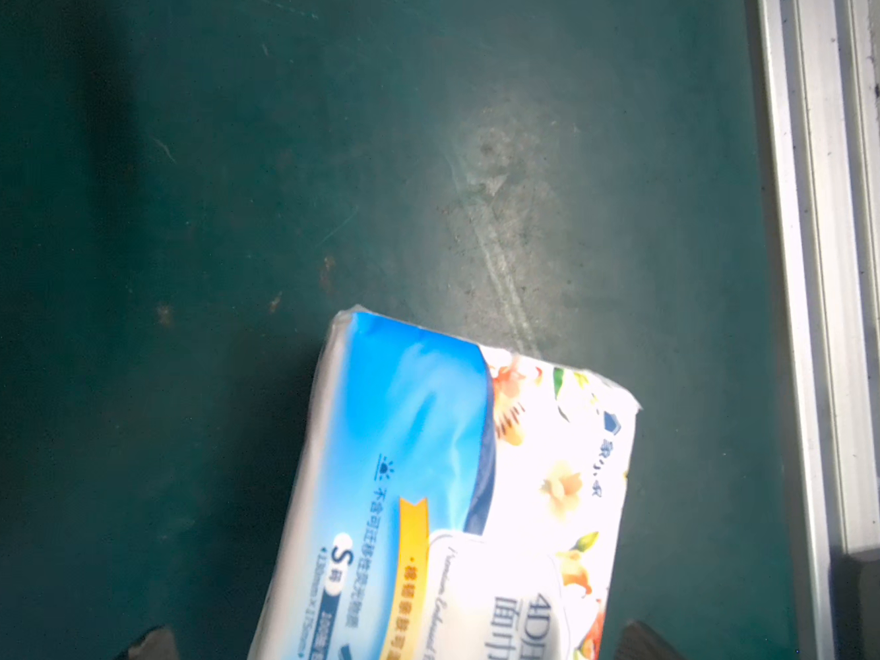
Operator: How far away does the glossy floral pack located at (431, 624) sit from the point where this was shot, in centimeters? Round it.
Robot: 10
